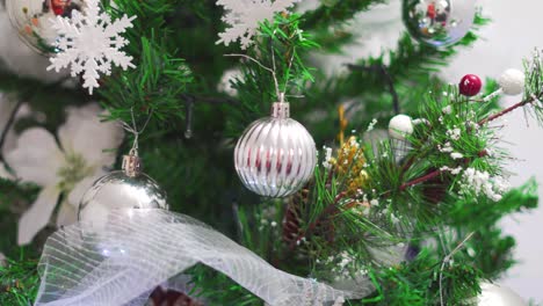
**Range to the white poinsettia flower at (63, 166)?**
~0.811 metres.

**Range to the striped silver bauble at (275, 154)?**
~0.618 metres.

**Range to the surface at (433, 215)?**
~0.641 metres.

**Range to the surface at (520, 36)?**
~0.933 metres.

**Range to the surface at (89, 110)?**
~0.836 metres.

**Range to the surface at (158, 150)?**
~0.772 metres.

